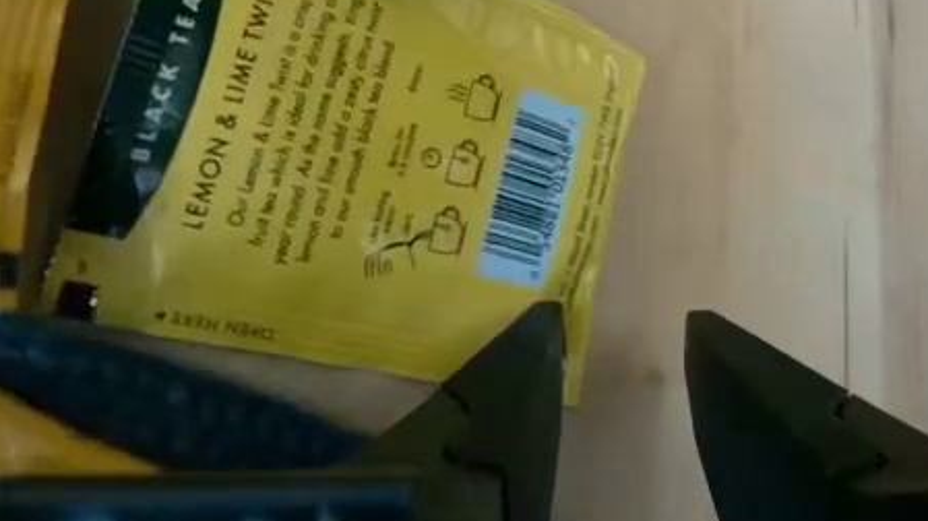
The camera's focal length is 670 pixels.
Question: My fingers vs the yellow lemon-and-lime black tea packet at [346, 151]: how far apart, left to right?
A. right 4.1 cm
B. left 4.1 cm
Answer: B

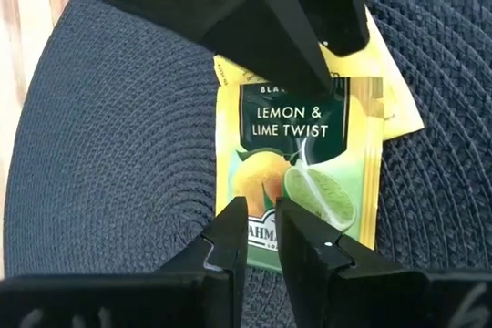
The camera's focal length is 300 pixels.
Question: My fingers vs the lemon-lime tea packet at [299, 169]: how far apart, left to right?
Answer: Right 1.1 cm

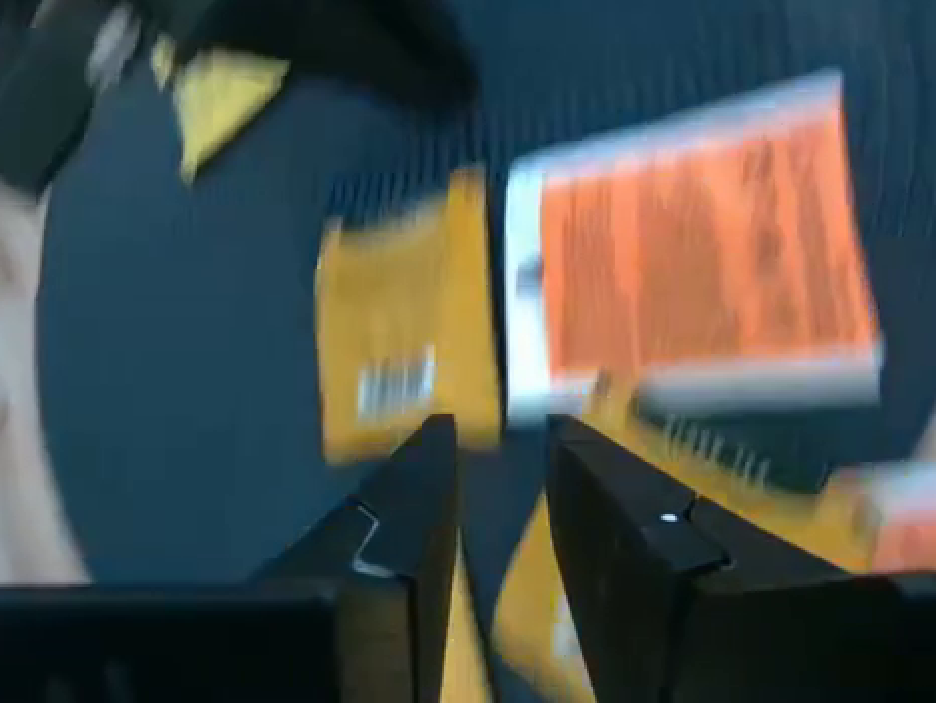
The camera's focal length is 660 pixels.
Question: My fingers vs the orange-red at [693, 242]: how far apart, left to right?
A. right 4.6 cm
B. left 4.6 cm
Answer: A

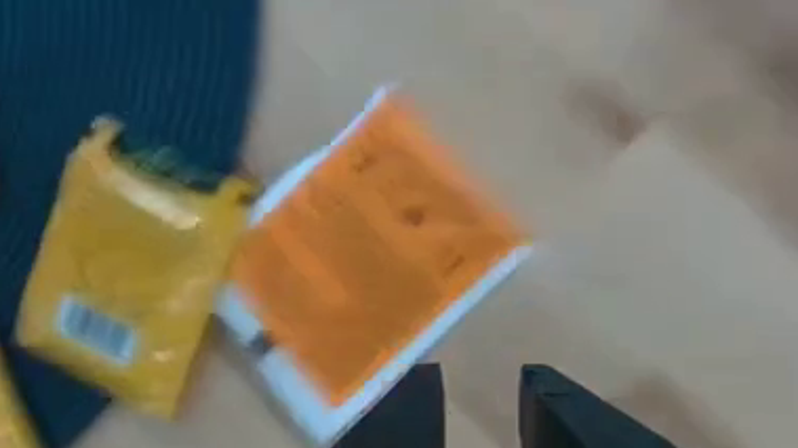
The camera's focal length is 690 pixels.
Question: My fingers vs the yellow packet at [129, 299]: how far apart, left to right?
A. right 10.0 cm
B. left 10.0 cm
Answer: B

